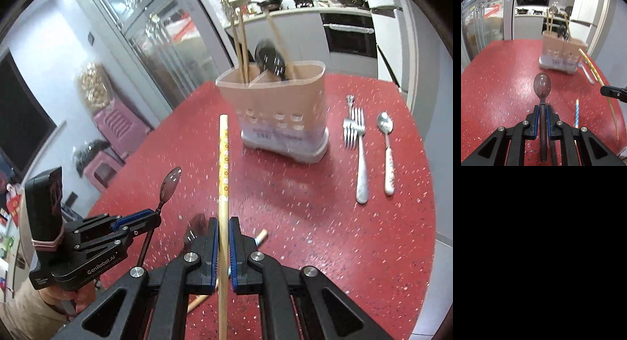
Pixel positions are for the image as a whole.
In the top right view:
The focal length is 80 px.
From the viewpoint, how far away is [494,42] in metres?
0.47

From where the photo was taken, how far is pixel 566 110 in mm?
199

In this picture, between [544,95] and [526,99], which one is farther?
[526,99]

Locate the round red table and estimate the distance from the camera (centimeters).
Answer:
(491,76), 24.0 centimeters

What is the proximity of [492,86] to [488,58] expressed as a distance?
0.699 feet

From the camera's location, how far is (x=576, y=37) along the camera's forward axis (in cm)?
78.1

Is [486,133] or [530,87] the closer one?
[486,133]

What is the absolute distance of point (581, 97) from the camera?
0.777 ft

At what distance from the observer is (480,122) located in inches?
5.32

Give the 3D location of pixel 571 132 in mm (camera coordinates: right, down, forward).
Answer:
(26, 47, 62)

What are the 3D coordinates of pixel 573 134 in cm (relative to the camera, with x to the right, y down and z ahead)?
(3.0, 5.2, 6.3)

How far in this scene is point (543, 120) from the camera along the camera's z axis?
10.4 centimetres

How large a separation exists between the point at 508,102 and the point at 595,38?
639 mm

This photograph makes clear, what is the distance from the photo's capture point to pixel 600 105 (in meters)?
0.22

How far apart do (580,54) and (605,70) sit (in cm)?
56.9

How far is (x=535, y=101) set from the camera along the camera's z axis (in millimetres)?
206

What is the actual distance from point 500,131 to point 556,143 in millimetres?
138

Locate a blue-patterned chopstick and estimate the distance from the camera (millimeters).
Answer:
(576, 112), 197 millimeters

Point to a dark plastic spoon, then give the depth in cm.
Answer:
(542, 85), 13.8 cm

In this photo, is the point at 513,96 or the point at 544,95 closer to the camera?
the point at 544,95
